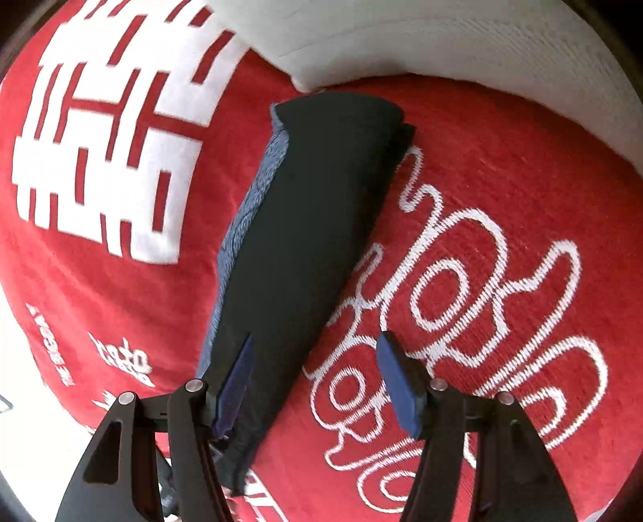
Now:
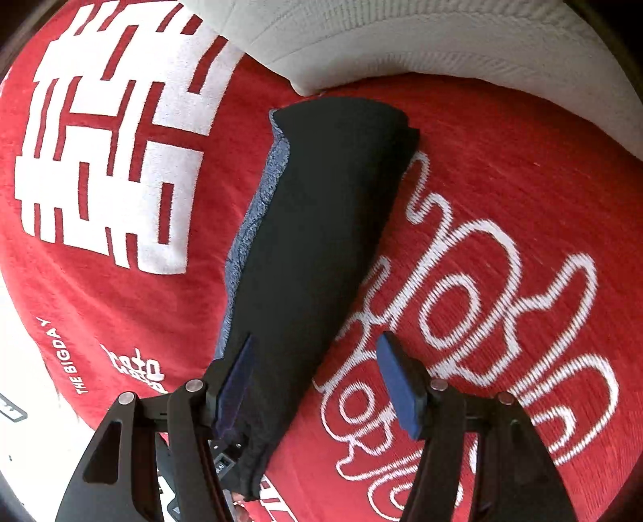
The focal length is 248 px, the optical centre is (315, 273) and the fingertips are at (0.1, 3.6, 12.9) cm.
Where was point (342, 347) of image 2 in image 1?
[333, 333]
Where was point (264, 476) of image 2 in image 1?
[250, 470]
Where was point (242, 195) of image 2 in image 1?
[238, 186]
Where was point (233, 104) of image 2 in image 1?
[234, 97]
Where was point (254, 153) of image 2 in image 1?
[253, 146]
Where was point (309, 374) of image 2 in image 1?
[299, 362]
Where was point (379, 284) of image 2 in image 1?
[371, 269]
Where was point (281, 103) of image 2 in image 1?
[282, 98]
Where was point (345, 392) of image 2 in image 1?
[336, 378]
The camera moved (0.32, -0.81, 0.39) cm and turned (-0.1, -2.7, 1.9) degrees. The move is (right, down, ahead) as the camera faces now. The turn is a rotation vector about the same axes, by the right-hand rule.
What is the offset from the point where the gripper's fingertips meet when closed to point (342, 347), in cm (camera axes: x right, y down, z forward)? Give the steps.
Match in image 1: (333, 333)
Lens distortion: too large to triangulate
Estimated depth: about 13.3 cm
Right of the camera = (x - centre x) * depth / focal length = (342 - 315) * 13.3 / 248 = 1.4 cm
Down from the camera = (y - centre y) * depth / focal length = (347 - 273) * 13.3 / 248 = 4.0 cm
Offset = (right, down, depth) - fingertips = (1.4, 4.0, 13.3) - (0.1, 3.6, 12.9) = (1.3, 0.4, 0.4) cm
Would closing now pinch that exact spot? yes
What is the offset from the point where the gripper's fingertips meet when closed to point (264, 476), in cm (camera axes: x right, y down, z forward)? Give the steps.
Match in image 1: (250, 470)
Lens distortion: too large to triangulate
Estimated depth: about 23.2 cm
Right of the camera: about -6.6 cm
Down from the camera: about 25.9 cm
Offset = (right, down, depth) - fingertips = (-6.6, 25.9, 23.2) - (0.1, 3.6, 12.9) = (-6.7, 22.3, 10.3) cm
Would closing now pinch that exact spot? no
